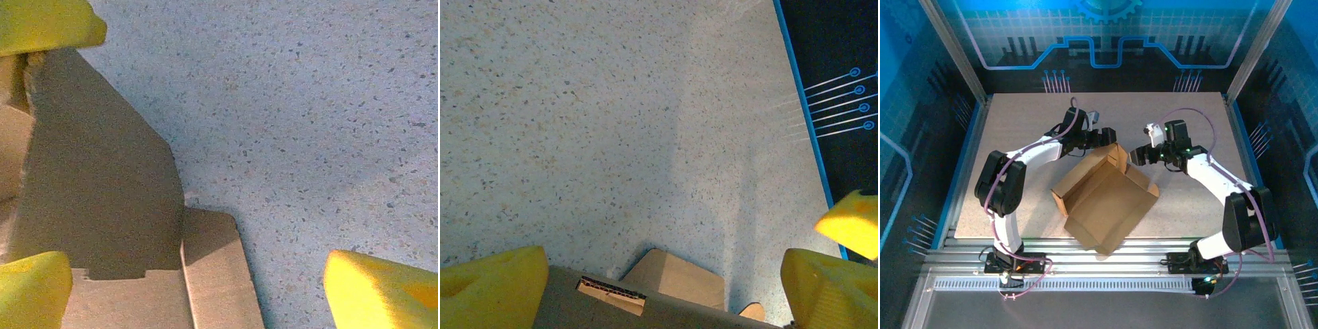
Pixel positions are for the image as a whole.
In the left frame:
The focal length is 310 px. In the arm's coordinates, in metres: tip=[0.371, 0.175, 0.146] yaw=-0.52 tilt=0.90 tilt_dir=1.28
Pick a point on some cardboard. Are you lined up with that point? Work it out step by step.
Cardboard: pixel (96, 196)
Going straight down, the gripper lands at: (250, 276)
Error right in the image ≈ -0.052 m
Error up in the image ≈ 0.030 m
Image right, in the arm's axes = (cos(yaw), sin(yaw)) = (cos(-0.52), sin(-0.52)) = (0.868, -0.497)
Image up, in the arm's axes = (-sin(yaw), cos(yaw)) = (0.497, 0.868)
Move = error right × image right + error up × image up = -0.052 × (0.868, -0.497) + 0.030 × (0.497, 0.868) = (-0.030, 0.052) m
Goal = tip + move = (0.371, 0.175) + (-0.030, 0.052) = (0.341, 0.227) m
Length of the move = √((-0.030)² + 0.052²) = 0.060 m
Lined up (within 0.02 m)? 0.060 ≥ 0.02, so no
